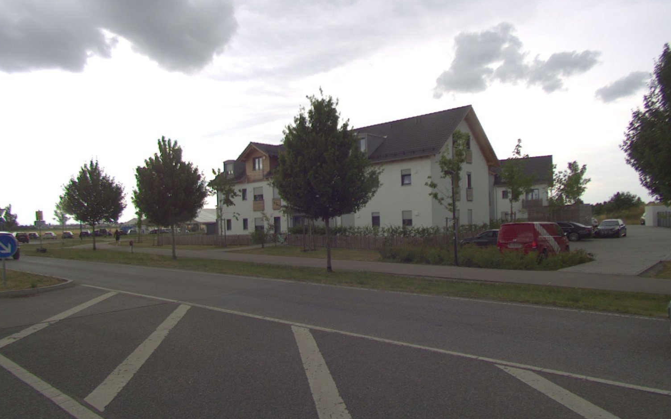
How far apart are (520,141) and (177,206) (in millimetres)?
22959

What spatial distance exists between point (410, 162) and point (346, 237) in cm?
697

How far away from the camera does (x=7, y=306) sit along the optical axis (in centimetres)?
862

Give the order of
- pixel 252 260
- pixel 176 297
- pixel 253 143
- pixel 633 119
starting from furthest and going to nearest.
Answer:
pixel 253 143, pixel 252 260, pixel 633 119, pixel 176 297

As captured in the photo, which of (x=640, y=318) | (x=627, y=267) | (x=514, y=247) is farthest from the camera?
(x=514, y=247)

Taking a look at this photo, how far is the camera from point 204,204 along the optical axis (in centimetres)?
2636

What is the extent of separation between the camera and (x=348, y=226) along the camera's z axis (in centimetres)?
3535

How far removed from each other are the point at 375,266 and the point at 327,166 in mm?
6459

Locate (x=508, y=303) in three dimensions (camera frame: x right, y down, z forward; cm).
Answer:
(331, 176, 866)

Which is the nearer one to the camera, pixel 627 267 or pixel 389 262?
pixel 627 267

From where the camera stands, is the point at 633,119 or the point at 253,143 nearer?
the point at 633,119

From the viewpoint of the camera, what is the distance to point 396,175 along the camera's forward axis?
32445 mm

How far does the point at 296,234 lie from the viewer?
110ft

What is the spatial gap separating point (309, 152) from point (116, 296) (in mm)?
8726

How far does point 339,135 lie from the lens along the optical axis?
17.0 metres

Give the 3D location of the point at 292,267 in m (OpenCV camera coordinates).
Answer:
(-2.10, 2.72, 21.43)

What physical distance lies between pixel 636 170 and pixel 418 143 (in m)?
20.6

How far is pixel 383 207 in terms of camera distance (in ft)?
109

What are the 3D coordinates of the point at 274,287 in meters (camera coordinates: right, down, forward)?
(-1.57, 1.95, 11.36)

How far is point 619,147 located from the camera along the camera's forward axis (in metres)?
11.7

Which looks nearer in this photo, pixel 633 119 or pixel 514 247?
pixel 633 119

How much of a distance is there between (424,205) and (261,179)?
17.4 m

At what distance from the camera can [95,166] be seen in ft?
110
